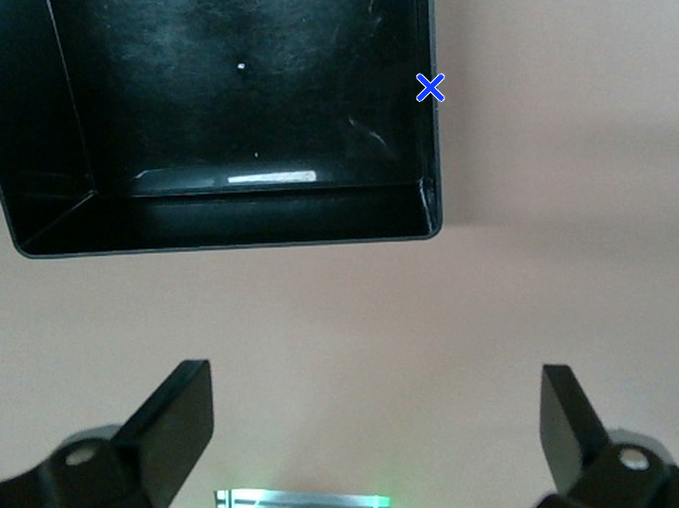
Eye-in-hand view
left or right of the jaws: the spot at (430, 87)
right

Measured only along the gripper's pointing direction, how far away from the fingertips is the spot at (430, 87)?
249 mm

